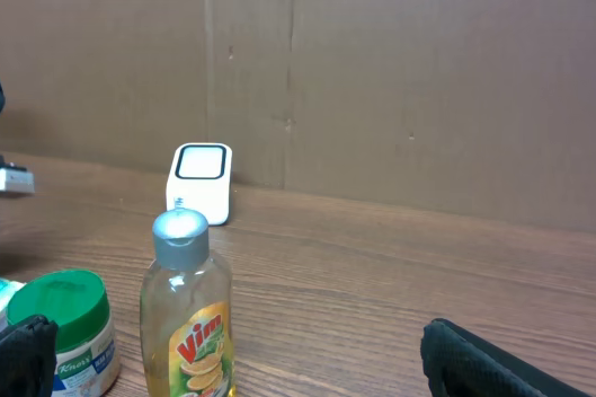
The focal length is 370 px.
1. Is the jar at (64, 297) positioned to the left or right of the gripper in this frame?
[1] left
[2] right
1
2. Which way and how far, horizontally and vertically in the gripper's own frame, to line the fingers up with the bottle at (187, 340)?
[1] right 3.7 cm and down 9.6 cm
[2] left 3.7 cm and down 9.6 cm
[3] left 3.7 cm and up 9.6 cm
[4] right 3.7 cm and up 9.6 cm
2
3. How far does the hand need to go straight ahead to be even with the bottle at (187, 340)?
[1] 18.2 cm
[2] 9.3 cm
2
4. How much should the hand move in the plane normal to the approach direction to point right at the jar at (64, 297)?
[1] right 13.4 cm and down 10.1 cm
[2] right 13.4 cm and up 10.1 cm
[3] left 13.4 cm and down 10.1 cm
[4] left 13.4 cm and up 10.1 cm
3
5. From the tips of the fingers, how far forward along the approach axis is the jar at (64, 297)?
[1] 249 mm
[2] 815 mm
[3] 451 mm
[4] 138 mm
4
